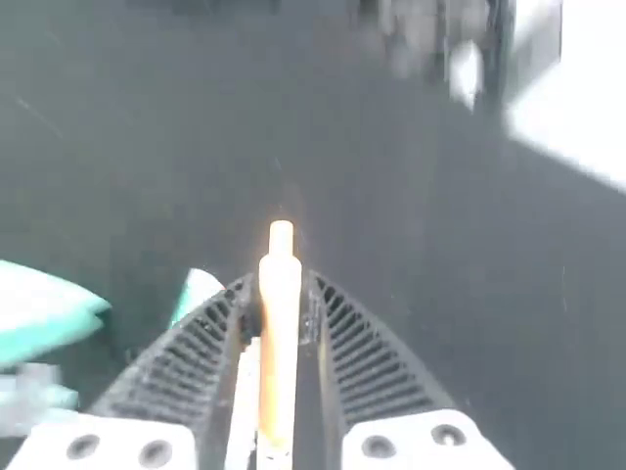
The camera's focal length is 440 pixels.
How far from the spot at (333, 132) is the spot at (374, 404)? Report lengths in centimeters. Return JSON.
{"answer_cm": 34.6}
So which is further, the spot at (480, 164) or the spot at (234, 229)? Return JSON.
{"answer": "spot at (480, 164)"}
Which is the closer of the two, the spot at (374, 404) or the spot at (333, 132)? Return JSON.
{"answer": "spot at (374, 404)"}
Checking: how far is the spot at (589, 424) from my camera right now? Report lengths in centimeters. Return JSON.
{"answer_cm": 35.8}
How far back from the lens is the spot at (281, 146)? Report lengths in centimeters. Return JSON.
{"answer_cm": 39.0}
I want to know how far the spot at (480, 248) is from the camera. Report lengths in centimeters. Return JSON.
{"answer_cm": 39.8}
